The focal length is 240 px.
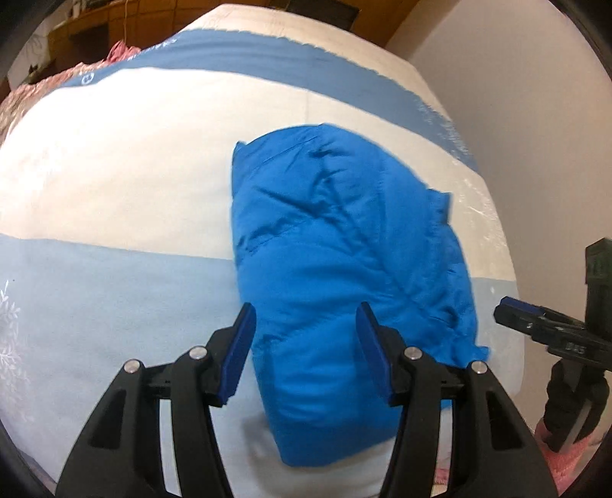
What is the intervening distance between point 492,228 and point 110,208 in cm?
74.5

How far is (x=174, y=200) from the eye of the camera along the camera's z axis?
21.7 cm

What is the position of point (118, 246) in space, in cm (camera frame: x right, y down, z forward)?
(-18.9, -0.6, 18.1)

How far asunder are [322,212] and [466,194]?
467 mm

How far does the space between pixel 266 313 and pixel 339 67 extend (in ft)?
1.890

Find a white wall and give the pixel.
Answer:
(516, 95)

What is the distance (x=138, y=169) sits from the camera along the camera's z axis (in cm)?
20.8

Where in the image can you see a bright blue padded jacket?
[344, 268]

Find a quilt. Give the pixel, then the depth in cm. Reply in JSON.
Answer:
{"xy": [115, 172], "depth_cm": 19.5}

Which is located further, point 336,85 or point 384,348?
point 336,85

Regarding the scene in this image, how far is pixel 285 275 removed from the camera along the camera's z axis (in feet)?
0.518

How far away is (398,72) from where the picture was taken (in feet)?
1.988

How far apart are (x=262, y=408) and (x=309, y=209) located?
18.4cm

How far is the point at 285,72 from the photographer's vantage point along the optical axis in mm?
351

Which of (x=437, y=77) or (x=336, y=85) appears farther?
(x=437, y=77)

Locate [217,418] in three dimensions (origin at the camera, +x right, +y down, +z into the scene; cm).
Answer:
(-8.2, 15.2, 16.6)

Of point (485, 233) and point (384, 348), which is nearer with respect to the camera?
point (384, 348)

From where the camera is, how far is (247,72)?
0.317 m

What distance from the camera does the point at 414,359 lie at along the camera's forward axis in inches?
2.77

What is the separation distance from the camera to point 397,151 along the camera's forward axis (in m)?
0.382
